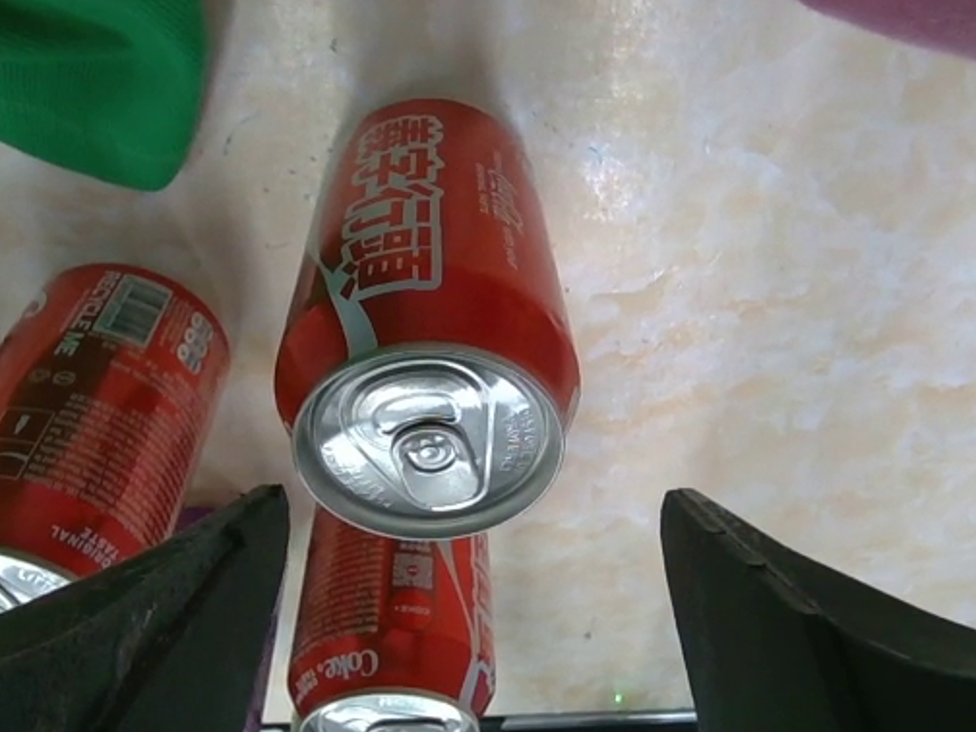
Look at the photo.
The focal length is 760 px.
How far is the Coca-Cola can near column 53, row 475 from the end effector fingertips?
10.4 cm

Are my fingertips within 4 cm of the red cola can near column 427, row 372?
yes

